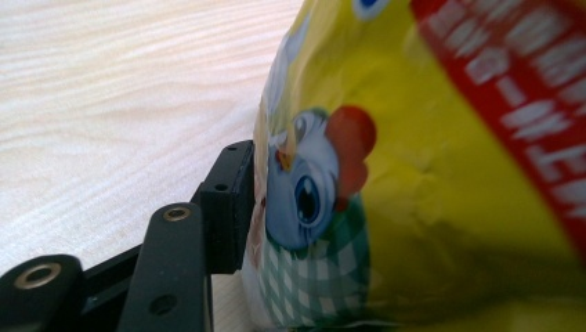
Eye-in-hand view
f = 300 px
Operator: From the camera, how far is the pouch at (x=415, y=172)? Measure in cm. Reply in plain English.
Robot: Close to 5.1cm.
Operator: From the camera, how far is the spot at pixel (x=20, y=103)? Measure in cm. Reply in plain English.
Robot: Close to 13.6cm.
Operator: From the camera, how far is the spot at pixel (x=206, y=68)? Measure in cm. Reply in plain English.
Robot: Close to 18.4cm.
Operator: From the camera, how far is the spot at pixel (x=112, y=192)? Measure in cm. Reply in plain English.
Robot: Close to 12.8cm.
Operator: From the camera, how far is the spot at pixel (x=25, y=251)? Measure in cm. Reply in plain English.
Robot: Close to 10.8cm.
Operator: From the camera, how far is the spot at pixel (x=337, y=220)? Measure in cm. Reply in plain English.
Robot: Close to 6.2cm.
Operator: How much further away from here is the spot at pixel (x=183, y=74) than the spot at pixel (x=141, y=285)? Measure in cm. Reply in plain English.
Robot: Just about 12.0cm.
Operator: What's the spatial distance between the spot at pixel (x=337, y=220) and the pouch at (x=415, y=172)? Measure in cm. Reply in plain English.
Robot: Roughly 1.9cm.
